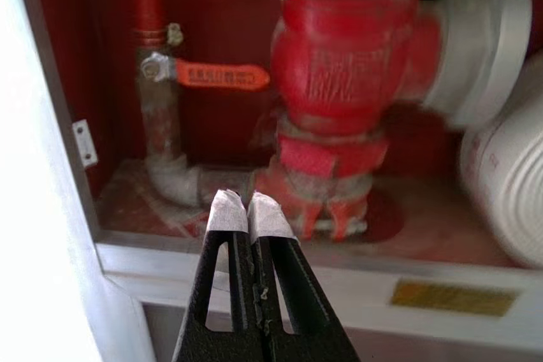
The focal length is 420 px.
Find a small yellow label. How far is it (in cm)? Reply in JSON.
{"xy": [473, 300], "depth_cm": 33.9}
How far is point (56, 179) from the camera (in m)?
0.338
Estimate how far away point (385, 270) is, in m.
0.344
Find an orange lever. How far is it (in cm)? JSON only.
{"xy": [199, 75], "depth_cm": 31.1}
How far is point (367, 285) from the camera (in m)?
0.352
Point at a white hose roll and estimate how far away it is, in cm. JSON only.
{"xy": [538, 158], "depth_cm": 29.5}
